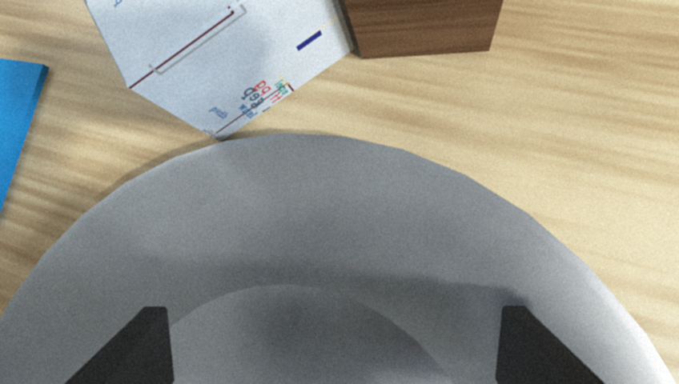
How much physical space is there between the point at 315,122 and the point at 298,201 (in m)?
0.033

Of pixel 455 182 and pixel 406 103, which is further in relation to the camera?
pixel 406 103

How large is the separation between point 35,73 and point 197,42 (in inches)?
4.51

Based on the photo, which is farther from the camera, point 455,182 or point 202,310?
point 202,310

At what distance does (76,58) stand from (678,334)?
9.09 inches

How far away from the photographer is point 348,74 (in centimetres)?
14.1

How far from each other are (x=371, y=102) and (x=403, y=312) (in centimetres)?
6.9

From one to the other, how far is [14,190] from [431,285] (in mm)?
168

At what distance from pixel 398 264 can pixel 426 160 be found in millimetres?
31

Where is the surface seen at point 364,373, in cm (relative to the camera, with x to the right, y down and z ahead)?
(0.7, 5.4, 11.8)

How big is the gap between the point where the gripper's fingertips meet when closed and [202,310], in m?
0.056

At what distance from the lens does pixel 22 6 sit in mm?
181

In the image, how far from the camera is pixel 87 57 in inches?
6.59

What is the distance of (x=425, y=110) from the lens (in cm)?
13.3

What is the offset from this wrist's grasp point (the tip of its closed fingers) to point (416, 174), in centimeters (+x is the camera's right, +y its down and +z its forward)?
(2.3, -4.2, 1.4)

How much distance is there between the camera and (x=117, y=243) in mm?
133

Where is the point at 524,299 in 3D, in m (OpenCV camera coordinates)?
(0.048, 0.028, 0.104)

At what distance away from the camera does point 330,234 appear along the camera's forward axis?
12.1cm

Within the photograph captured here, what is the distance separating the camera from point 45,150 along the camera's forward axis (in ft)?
0.537

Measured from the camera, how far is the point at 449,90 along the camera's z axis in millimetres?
132

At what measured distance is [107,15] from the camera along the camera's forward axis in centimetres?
10.5

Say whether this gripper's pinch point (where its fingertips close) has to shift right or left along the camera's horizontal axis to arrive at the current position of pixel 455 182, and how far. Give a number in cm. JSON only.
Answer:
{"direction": "right", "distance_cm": 3.3}

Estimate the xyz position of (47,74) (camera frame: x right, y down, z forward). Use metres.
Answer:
(-0.124, -0.050, 0.171)

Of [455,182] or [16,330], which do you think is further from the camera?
[16,330]
